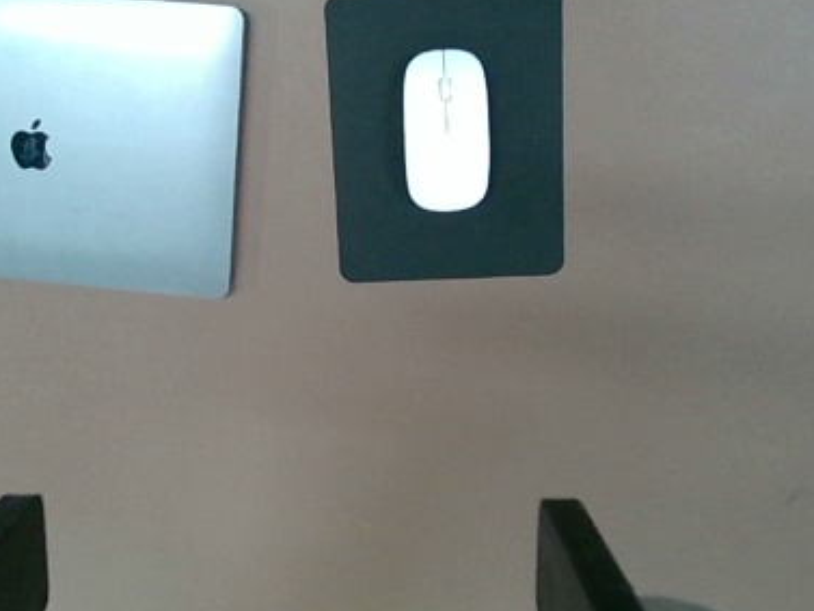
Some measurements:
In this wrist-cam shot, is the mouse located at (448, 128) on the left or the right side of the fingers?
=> My answer: right.
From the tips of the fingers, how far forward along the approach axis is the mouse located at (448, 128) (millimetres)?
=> Still 421 mm.
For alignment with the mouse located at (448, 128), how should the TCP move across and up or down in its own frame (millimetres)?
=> Move 81 mm right and 92 mm up.
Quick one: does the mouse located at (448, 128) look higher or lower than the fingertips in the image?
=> In the image, the mouse located at (448, 128) appears higher than the fingertips.
